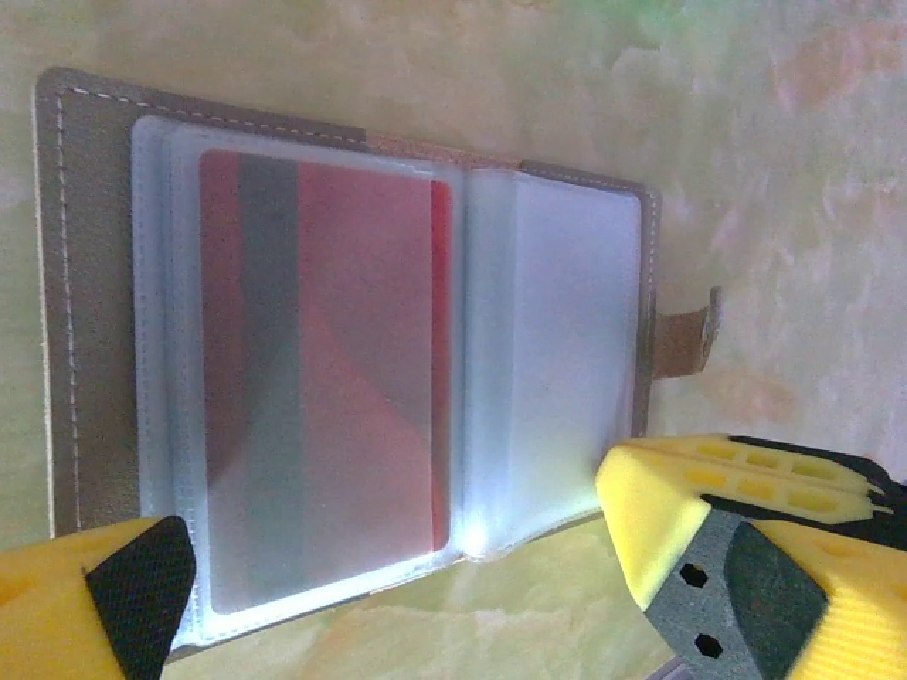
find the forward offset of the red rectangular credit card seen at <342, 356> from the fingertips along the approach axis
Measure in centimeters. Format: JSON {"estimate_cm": 2.9}
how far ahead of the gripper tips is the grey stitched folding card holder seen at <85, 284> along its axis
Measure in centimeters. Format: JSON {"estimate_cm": 1.4}
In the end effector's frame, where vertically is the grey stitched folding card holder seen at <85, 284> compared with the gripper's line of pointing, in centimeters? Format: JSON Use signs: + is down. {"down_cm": -3.6}
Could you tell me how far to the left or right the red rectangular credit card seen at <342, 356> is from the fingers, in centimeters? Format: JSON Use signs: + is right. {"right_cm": -2.4}
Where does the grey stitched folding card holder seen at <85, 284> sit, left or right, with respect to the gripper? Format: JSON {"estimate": "left"}
